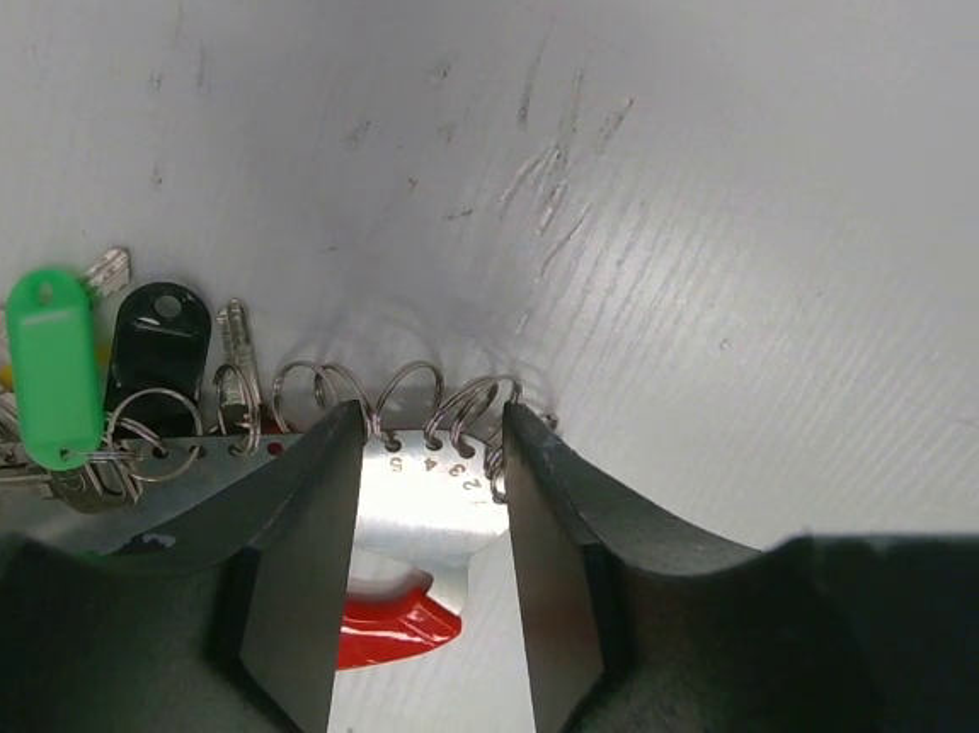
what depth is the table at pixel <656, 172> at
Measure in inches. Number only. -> 5.7
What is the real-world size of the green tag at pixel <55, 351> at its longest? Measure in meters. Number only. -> 0.049
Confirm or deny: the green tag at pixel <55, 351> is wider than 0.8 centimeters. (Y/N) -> Y
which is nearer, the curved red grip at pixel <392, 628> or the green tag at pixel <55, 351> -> green tag
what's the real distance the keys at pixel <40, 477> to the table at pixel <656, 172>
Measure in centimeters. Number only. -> 16.9
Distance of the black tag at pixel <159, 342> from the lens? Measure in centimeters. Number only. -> 16.1
